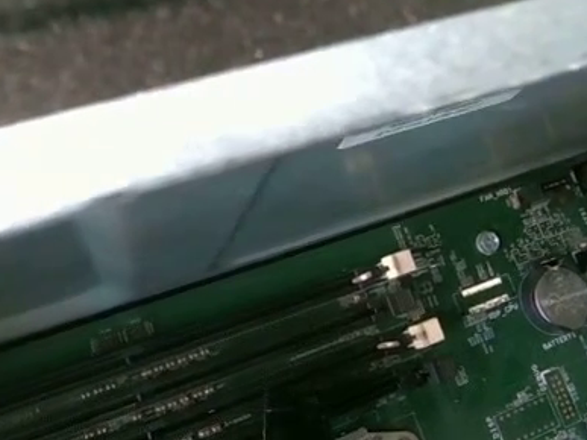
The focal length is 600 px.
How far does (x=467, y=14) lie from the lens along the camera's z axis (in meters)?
0.036

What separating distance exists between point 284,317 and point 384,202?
0.147ft

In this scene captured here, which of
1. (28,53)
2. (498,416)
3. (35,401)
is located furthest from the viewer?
(498,416)

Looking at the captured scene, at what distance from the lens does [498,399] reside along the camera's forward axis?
19.0cm

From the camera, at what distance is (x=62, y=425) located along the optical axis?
15.9 cm

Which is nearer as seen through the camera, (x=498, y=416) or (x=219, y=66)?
(x=219, y=66)

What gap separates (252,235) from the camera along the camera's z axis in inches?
5.67

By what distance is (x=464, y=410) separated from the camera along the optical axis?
187 millimetres

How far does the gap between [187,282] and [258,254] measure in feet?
0.072

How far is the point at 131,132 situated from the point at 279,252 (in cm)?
15.2

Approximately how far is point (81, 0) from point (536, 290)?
19.0 centimetres

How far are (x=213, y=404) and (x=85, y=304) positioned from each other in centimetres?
4.5

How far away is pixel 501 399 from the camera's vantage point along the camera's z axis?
19.0 centimetres

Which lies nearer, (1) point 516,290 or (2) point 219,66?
(2) point 219,66

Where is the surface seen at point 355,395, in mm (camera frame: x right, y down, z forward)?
(18, 50, 176)

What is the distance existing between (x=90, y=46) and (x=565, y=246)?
207 mm

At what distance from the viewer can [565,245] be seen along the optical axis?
8.23 inches

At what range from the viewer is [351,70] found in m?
0.034

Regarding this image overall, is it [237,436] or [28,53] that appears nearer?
[28,53]

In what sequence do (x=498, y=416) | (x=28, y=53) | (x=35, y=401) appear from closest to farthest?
1. (x=28, y=53)
2. (x=35, y=401)
3. (x=498, y=416)

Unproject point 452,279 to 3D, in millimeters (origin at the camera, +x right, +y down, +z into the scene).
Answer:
(51, 19, 196)

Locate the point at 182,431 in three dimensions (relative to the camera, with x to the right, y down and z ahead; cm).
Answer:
(-3.0, 5.7, 16.5)

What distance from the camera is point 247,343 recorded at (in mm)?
176
